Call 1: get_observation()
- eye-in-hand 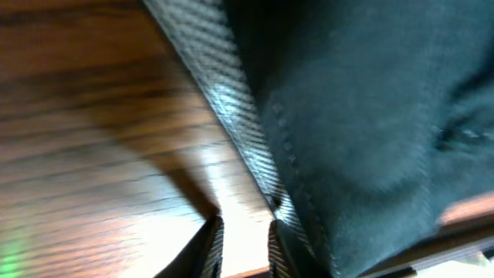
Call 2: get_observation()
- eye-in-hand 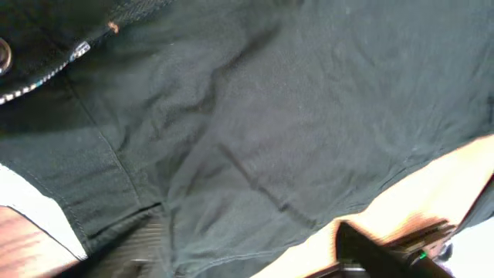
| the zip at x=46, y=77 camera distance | 113 mm. |
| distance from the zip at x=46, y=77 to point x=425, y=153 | 388 mm. |
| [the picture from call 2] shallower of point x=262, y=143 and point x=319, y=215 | Point x=262, y=143. |
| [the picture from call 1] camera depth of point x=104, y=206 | 72 mm. |
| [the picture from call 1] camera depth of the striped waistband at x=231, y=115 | 60 mm. |
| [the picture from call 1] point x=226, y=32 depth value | 46 mm. |
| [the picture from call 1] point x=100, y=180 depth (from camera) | 64 mm. |
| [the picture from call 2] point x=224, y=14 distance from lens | 139 mm. |
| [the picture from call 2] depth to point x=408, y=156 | 305 mm. |
